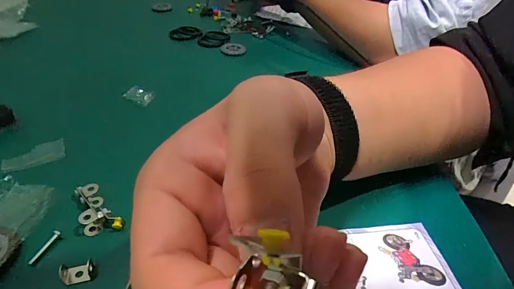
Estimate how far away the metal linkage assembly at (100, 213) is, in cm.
20.9
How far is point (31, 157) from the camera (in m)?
0.25
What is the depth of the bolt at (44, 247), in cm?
19.2
